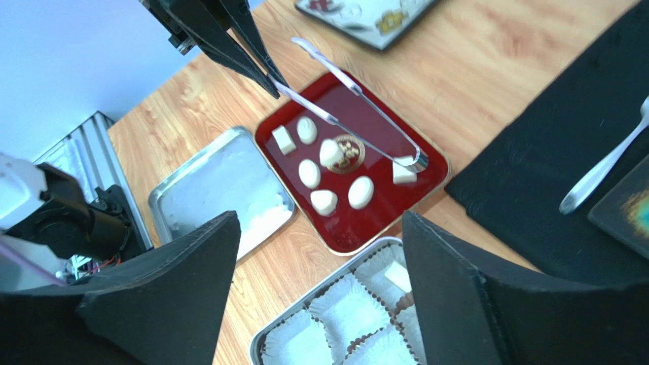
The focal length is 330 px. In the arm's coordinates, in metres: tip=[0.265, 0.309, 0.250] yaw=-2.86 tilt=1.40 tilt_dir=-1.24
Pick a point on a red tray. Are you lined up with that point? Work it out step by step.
Red tray: at (352, 227)
Going straight down, the gripper lands at: (380, 295)
Error right in the image: about -0.027 m
Error up in the image: about 0.081 m
Image right, in the arm's axes = (cos(yaw), sin(yaw)) = (cos(-2.86), sin(-2.86)) = (-0.961, -0.278)
Image up, in the arm's axes = (-sin(yaw), cos(yaw)) = (0.278, -0.961)
Move = error right * image right + error up * image up = -0.027 * (-0.961, -0.278) + 0.081 * (0.278, -0.961) = (0.048, -0.070) m
Goal = tip + move = (0.265, 0.309) + (0.048, -0.070) = (0.313, 0.239) m
Length of the move = sqrt(0.048^2 + (-0.070)^2) = 0.085 m
Lined up (within 0.02 m)? 0.085 >= 0.02, so no
